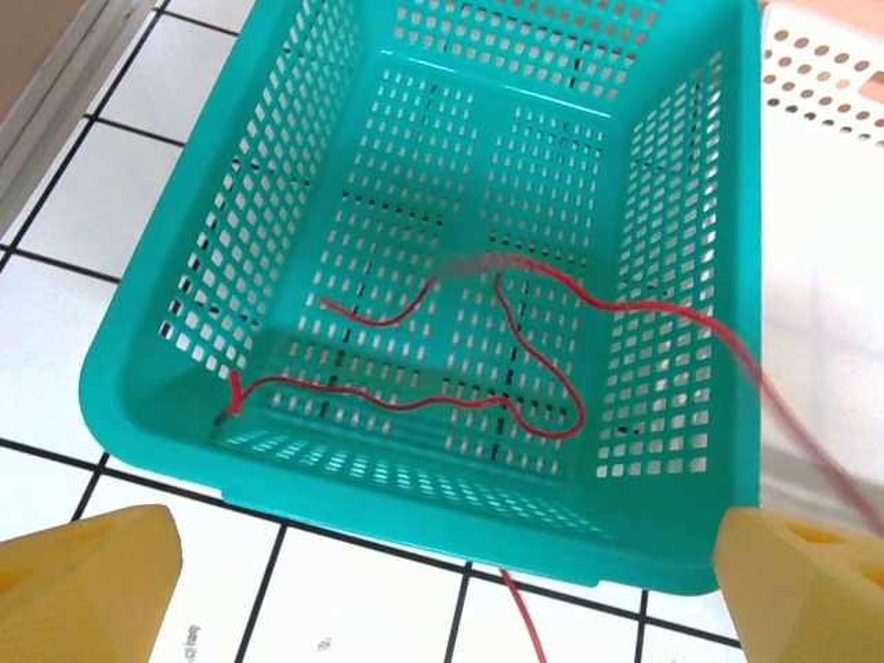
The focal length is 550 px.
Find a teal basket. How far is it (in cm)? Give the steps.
Pixel: (228, 256)
Edge pixels: (113, 298), (760, 298)
Apparent size = 760 - 113 = 647 px
Actual size ≈ 27.4 cm
Depth = focal length · actual size / apparent size = 550 · 27.4 / 647 = 23.3 cm
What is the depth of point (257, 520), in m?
0.283
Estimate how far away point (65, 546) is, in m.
0.075
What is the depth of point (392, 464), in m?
0.278
